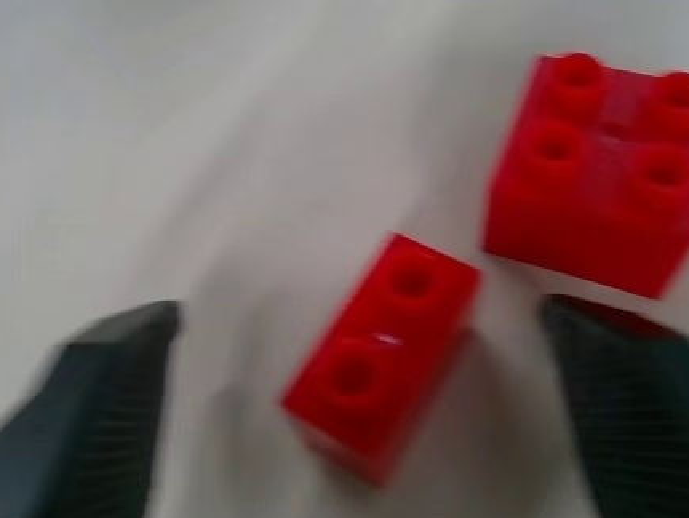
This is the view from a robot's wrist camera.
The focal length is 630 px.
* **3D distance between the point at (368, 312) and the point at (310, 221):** 4.0 cm
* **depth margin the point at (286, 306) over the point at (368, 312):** 2.5 cm
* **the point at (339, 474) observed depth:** 10.3 cm
